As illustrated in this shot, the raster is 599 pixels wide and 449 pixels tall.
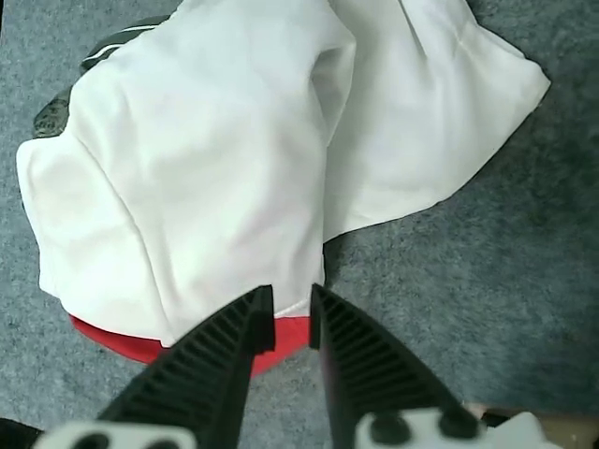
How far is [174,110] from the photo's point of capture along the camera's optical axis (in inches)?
8.04

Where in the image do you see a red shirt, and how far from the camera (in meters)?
(123,344), 0.276 meters

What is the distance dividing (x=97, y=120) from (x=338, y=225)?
0.149 meters

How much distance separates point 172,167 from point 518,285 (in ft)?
0.644

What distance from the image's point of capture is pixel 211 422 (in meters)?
0.081

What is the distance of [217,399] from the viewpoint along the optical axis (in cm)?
8.6

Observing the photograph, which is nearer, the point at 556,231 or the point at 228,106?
the point at 228,106

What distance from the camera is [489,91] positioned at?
0.753ft

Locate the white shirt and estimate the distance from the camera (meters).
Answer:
(206,159), 0.207 meters

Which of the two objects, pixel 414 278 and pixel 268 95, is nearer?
pixel 268 95

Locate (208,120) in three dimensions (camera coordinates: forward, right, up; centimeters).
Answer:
(20.1, -4.3, 5.0)

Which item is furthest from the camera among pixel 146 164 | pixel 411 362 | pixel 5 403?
pixel 5 403

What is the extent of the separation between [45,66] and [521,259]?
1.375ft

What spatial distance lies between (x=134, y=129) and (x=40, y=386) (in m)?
0.281

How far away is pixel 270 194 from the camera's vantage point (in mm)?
210

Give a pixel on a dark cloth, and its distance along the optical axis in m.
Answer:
(61, 108), 0.233 m

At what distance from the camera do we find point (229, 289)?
0.770 ft

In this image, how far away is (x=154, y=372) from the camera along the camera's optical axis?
93mm

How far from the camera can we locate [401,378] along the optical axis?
0.090 meters

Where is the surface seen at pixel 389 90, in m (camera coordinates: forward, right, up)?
(0.247, 0.054, 0.079)
